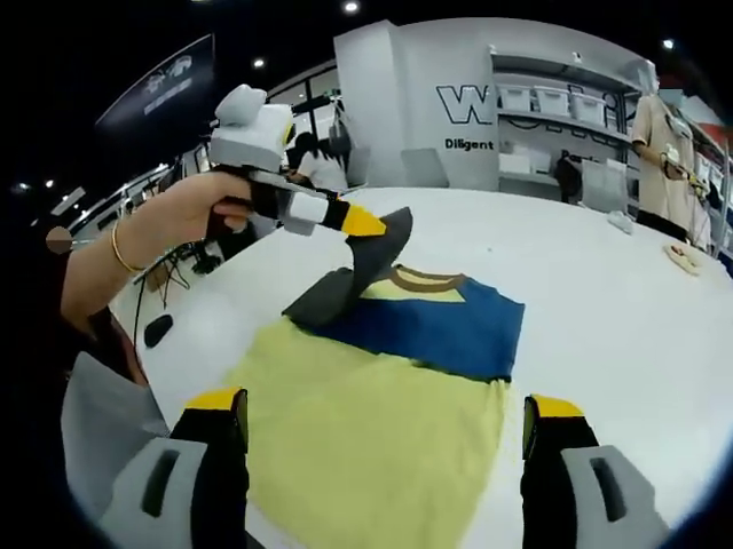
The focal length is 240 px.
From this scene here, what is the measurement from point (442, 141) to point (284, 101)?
9.400 ft

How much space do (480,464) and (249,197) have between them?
0.303 m

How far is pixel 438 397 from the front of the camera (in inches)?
9.06

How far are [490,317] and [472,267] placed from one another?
0.147 metres

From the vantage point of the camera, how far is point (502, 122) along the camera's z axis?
1.805m

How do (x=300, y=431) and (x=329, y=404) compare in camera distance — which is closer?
(x=300, y=431)

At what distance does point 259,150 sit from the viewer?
0.145 metres

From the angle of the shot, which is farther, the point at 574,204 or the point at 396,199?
the point at 574,204

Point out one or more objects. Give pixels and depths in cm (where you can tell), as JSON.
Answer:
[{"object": "yellow template sheet", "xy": [367, 440], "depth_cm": 20.0}, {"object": "person", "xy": [659, 154]}, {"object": "blue shirt", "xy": [441, 326], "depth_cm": 31.1}]

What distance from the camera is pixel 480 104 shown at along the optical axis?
5.895 ft

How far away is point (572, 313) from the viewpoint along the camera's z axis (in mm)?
287

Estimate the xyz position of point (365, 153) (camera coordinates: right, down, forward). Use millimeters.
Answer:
(-132, -1221, 1970)

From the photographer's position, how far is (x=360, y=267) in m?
0.224

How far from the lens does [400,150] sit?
7.286 feet

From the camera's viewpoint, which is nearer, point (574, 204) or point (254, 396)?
point (254, 396)

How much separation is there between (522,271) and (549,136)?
2.419 meters

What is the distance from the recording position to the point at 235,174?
15.2cm

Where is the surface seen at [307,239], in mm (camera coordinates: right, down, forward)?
(-211, -138, 669)
